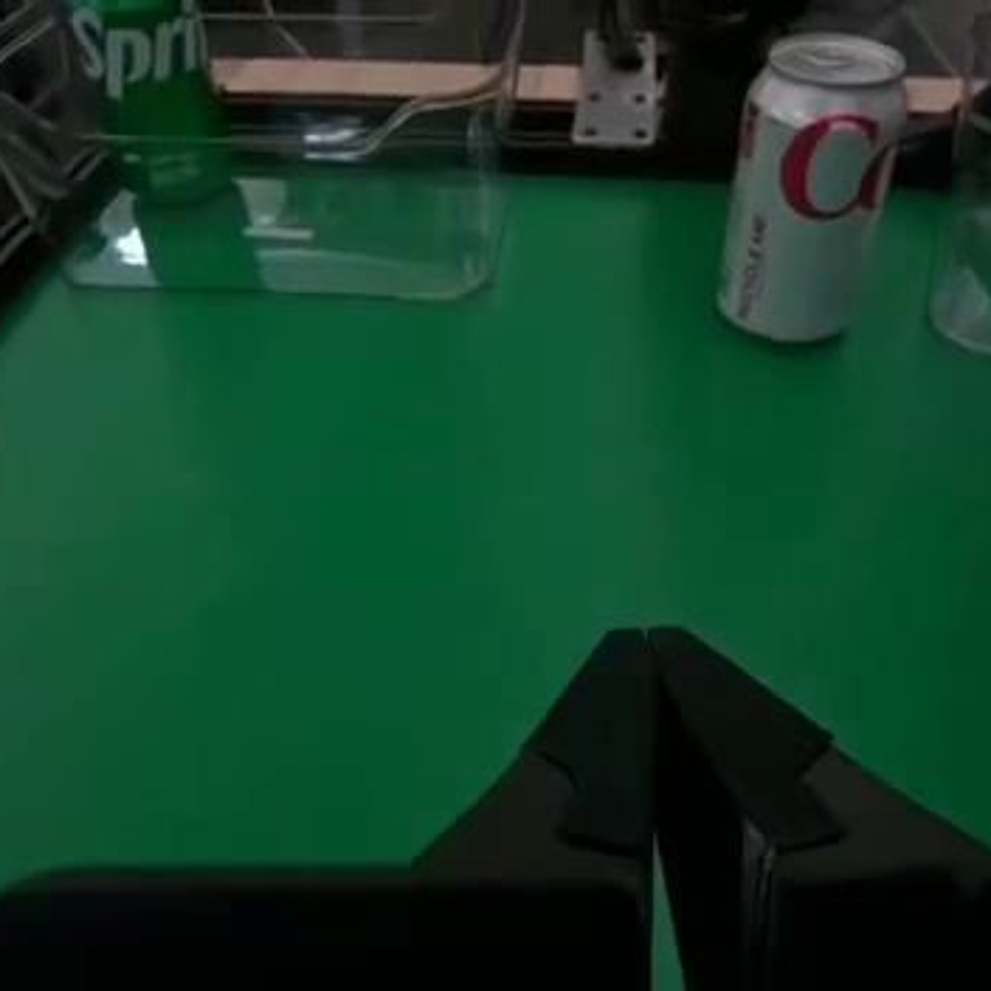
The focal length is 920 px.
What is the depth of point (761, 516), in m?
0.362
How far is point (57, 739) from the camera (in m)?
0.294
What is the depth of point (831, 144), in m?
0.363
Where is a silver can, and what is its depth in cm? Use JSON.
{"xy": [823, 114], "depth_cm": 35.8}
